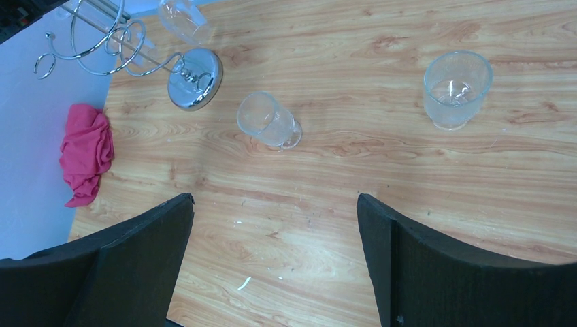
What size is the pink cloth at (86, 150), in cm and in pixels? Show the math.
True size ≈ 25.8 cm
Edge pixels: (81, 205), (91, 106)
Size in the image = √((91 - 81)² + (205 - 106)²) = 100 px
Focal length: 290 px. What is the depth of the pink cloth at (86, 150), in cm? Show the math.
Distance from the camera = focal length × true size / size in the image = 290 × 25.8 / 100 = 74.8 cm
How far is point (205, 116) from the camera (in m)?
0.633
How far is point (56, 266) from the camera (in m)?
0.062
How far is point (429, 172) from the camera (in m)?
0.420
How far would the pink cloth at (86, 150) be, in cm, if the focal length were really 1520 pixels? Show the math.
Distance from the camera = focal length × true size / size in the image = 1520 × 25.8 / 100 = 392.2 cm
